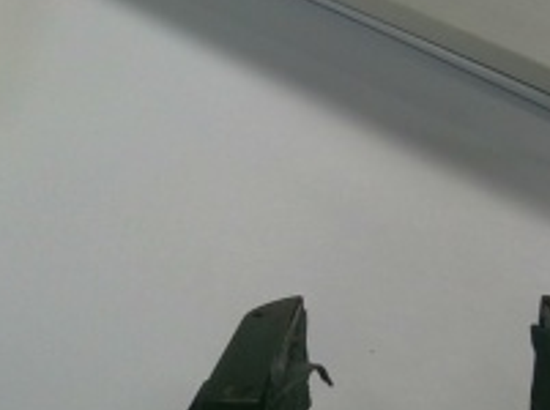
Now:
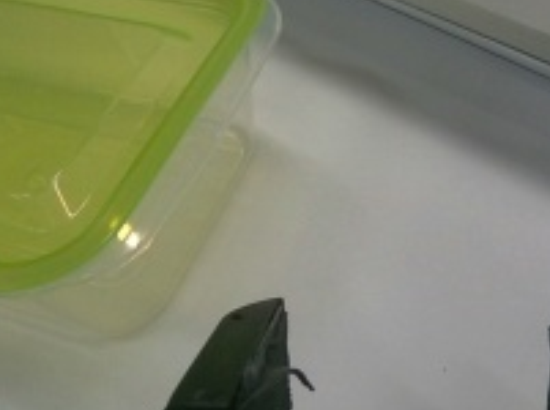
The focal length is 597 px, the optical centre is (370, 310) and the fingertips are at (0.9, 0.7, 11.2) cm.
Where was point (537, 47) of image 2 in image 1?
[463, 46]
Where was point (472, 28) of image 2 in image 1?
[398, 26]
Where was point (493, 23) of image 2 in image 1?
[421, 22]
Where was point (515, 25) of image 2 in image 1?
[442, 25]
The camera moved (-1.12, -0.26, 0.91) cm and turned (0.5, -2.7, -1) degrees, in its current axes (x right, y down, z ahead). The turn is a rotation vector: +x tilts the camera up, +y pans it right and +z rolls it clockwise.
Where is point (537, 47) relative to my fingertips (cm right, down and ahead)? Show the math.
In image 1: (463, 46)
Lens distortion: small
With the camera's turn undone = (463, 46) rotated by (-0.5, 2.7, 1) degrees = (496, 52)
Disparity in x = 496 - 537 = -41 px
Pixels from centre = 496 - 370 = 126 px
Depth = (focal length * move right - pixels from centre * move ahead) / disparity = (597 * (-1.12) - 126 * 0.91) / (-41) = (-668.64 - 114.66) / (-41) = -783.3 / (-41) = 19.1 cm
Right of the camera = (x - centre x) * depth / focal length = (537 - 370) * 19.1 / 597 = 5.3 cm
Down from the camera = (y - centre y) * depth / focal length = (47 - 310) * 19.1 / 597 = -8.4 cm
Offset = (right, down, depth) - fingertips = (5.3, -8.4, 19.1) - (0.9, 0.7, 11.2) = (4.4, -9.1, 7.9) cm
Would the fingertips close on that exact spot? no
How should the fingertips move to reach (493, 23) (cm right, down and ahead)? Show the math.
In image 1: (421, 22)
Lens distortion: small
With the camera's turn undone = (421, 22) rotated by (-0.5, 2.7, 1) degrees = (454, 28)
Disparity in x = 454 - 493 = -39 px
Pixels from centre = 454 - 370 = 84 px
Depth = (focal length * move right - pixels from centre * move ahead) / disparity = (597 * (-1.12) - 84 * 0.91) / (-39) = (-668.64 - 76.44) / (-39) = -745.08 / (-39) = 19.1 cm
Right of the camera = (x - centre x) * depth / focal length = (493 - 370) * 19.1 / 597 = 3.9 cm
Down from the camera = (y - centre y) * depth / focal length = (23 - 310) * 19.1 / 597 = -9.2 cm
Offset = (right, down, depth) - fingertips = (3.9, -9.2, 19.1) - (0.9, 0.7, 11.2) = (3.0, -9.9, 7.9) cm
Would the fingertips close on that exact spot? no
